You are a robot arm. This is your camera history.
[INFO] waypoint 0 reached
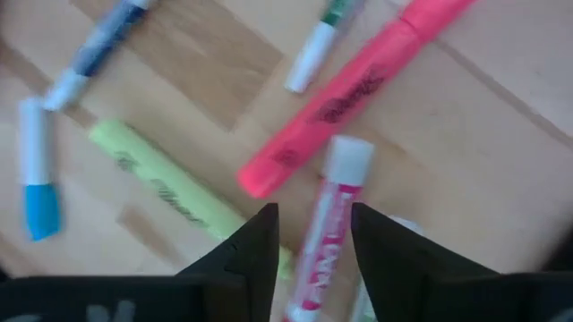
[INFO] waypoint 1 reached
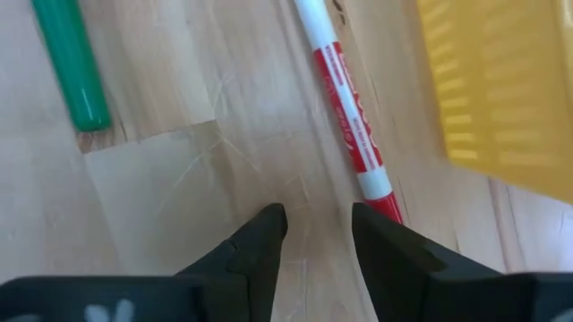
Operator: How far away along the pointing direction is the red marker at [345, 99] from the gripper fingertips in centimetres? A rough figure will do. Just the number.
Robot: 1
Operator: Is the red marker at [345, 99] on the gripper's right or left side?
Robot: right
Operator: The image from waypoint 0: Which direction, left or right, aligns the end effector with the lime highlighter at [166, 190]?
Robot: left
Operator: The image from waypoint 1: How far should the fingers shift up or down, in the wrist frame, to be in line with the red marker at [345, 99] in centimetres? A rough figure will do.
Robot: up: 4
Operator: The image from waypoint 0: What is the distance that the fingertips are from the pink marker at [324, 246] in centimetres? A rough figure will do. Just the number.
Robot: 3
